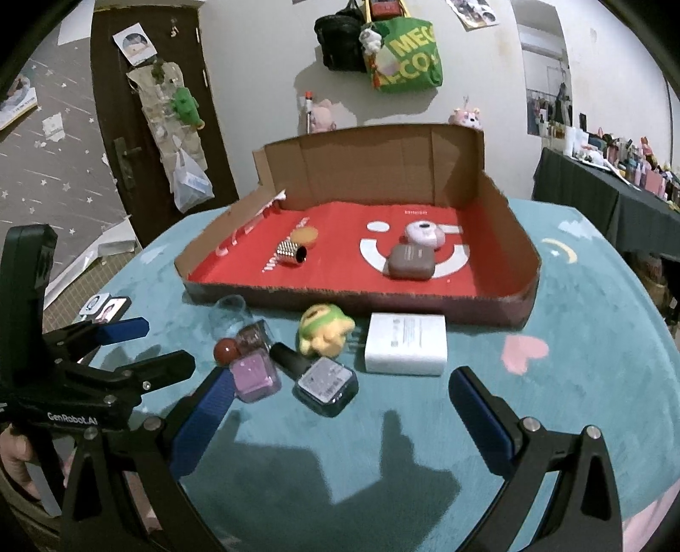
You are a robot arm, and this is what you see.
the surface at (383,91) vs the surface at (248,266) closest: the surface at (248,266)
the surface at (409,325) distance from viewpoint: 18.8 cm
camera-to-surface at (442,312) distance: 19.3 cm
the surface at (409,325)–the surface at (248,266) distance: 22.9 cm
